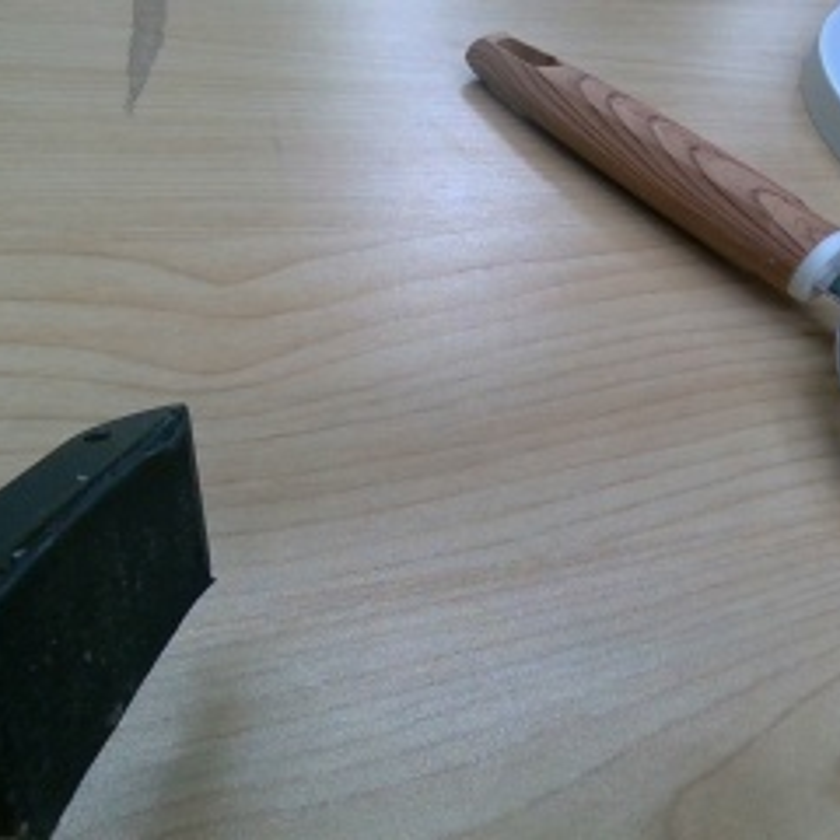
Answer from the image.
- the handle near [684, 176]_width: 0.019 m
- measured depth of the handle near [684, 176]: 0.181 m
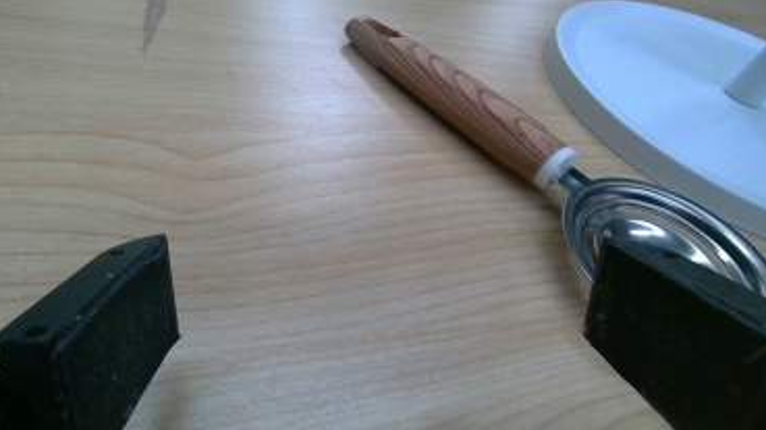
- measured depth of the round metal scoop near [617, 208]: 0.162 m
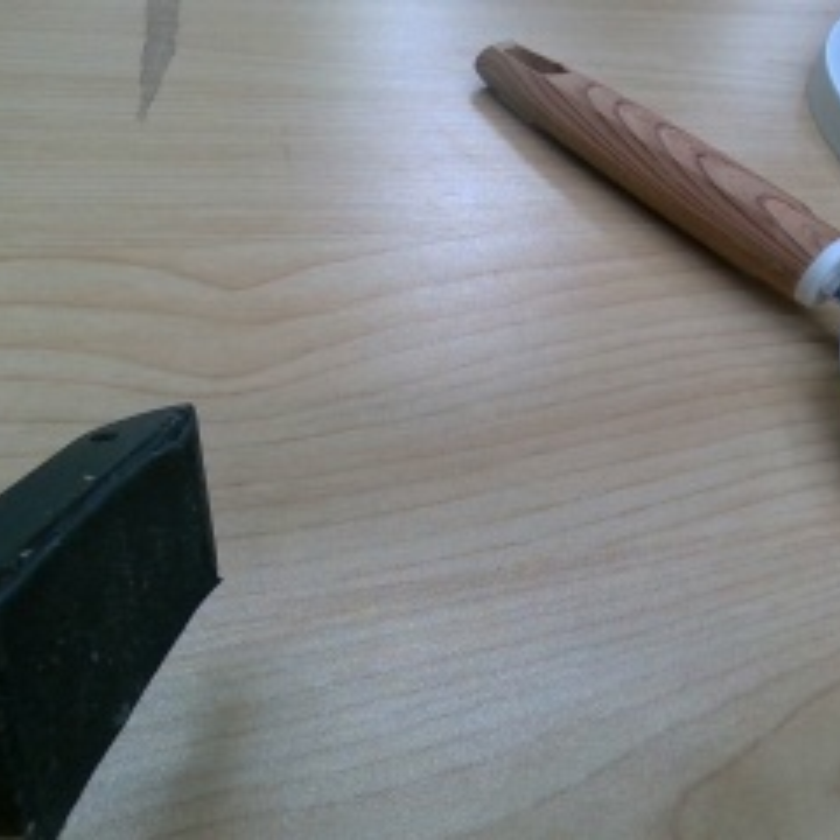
- measured depth of the handle near [712, 197]: 0.180 m
